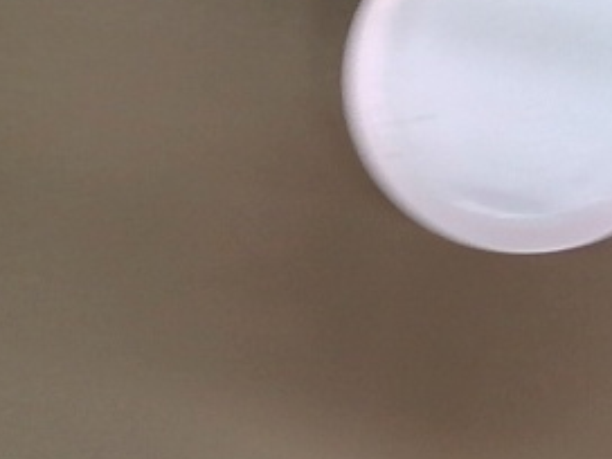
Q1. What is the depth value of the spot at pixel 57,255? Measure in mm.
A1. 545 millimeters

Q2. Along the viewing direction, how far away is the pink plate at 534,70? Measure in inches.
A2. 17.5 inches

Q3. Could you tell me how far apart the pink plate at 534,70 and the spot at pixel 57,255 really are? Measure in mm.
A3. 301 millimeters

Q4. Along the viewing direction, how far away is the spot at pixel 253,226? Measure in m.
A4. 0.513 meters

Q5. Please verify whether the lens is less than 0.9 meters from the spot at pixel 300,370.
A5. yes

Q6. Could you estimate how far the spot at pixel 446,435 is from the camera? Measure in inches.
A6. 21.6 inches

